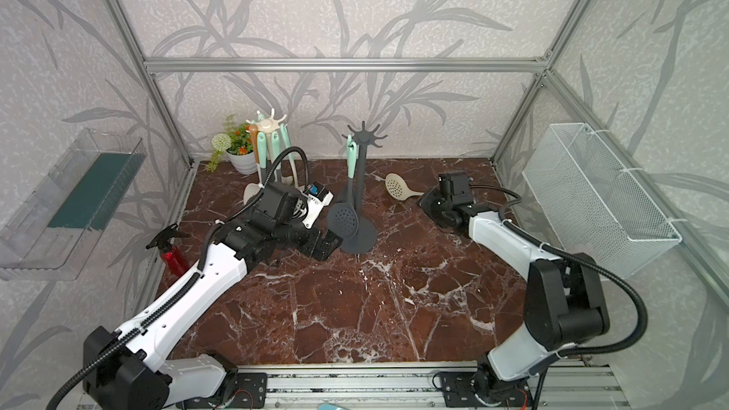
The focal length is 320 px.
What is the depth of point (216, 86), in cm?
103.4
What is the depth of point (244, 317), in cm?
86.0
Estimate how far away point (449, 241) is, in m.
1.011
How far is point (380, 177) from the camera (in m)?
1.170
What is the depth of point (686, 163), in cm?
61.7
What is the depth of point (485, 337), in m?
0.829
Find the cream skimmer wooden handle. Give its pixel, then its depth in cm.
(254, 128), 72.7 cm
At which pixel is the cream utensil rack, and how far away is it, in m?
(269, 125), 0.743 m
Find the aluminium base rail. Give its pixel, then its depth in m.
(368, 388), 0.764 m
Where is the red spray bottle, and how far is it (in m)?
(163, 241), 0.834 m
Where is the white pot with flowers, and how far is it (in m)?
(238, 150), 1.097 m
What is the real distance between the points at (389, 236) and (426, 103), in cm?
46.5
